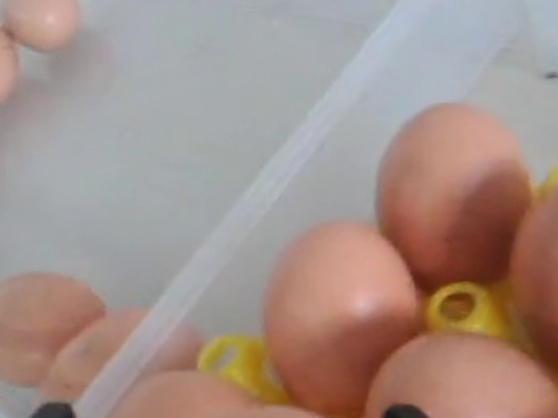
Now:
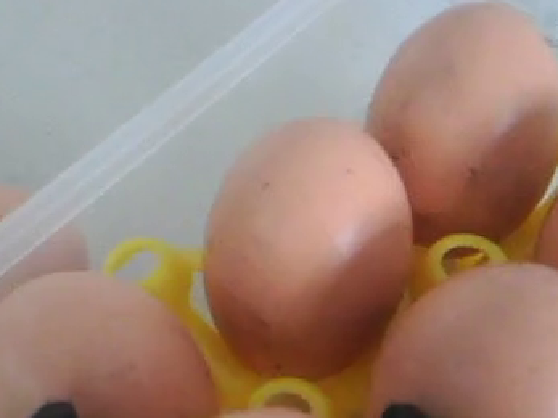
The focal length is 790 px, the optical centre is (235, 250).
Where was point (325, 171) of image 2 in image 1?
[332, 261]
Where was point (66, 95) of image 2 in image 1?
[176, 228]
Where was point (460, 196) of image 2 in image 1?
[449, 254]
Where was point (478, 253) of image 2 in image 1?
[466, 295]
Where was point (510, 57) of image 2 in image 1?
[458, 146]
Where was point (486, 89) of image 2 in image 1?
[446, 173]
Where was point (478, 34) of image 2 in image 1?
[433, 135]
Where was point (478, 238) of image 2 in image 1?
[466, 284]
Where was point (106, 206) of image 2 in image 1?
[202, 313]
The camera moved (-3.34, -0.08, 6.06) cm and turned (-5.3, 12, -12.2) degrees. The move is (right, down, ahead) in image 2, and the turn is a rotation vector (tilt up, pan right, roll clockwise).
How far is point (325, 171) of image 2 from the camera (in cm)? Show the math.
Same point in image 1: (332, 261)
Lens distortion: small
Corrected for the turn = (332, 261) rotated by (5.3, -12, 12.2) degrees = (170, 191)
Parallax in x = 170 - 325 = -155 px
Pixels from centre = 170 - 235 = -65 px
Depth = (focal length * move right - pixels from centre * move ahead) / parallax = (790 * (-3.34) - (-65) * 6.06) / (-155) = (-2638.6 - (-393.9)) / (-155) = -2244.7 / (-155) = 14.5 cm
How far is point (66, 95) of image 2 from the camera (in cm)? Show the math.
Same point in image 1: (176, 228)
Lens distortion: small
Corrected for the turn = (176, 228) rotated by (5.3, -12, 12.2) degrees = (19, 122)
Parallax in x = 19 - 66 = -47 px
Pixels from centre = 19 - 235 = -216 px
Depth = (focal length * move right - pixels from centre * move ahead) / parallax = (790 * (-3.34) - (-216) * 6.06) / (-47) = (-2638.6 - (-1308.96)) / (-47) = -1329.64 / (-47) = 28.3 cm
